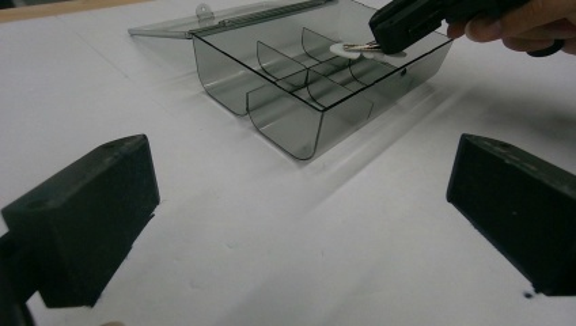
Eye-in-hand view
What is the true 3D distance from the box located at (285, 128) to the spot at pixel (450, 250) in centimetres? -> approximately 11.4 cm
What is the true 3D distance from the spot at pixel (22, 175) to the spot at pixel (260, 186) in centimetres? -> approximately 12.9 cm
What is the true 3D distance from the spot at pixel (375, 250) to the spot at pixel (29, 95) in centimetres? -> approximately 25.4 cm
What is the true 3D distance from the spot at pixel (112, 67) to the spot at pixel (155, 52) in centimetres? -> approximately 4.2 cm
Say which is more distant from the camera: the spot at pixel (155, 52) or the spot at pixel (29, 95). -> the spot at pixel (155, 52)
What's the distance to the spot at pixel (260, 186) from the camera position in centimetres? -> approximately 17.1 cm
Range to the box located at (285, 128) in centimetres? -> approximately 18.1 cm
